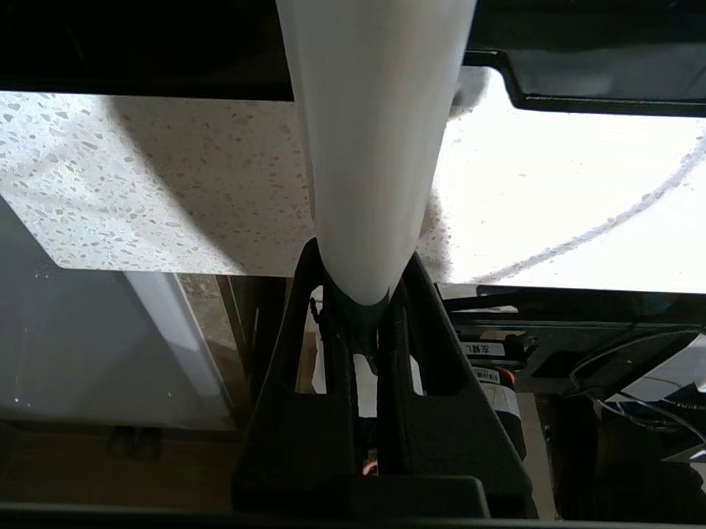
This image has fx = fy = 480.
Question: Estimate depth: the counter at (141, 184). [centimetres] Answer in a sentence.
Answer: The camera is 20.1cm from the counter at (141, 184).

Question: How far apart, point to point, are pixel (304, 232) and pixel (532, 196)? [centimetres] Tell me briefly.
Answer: ~10.4cm

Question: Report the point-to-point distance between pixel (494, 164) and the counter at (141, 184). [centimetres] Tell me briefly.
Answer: Roughly 14.8cm.

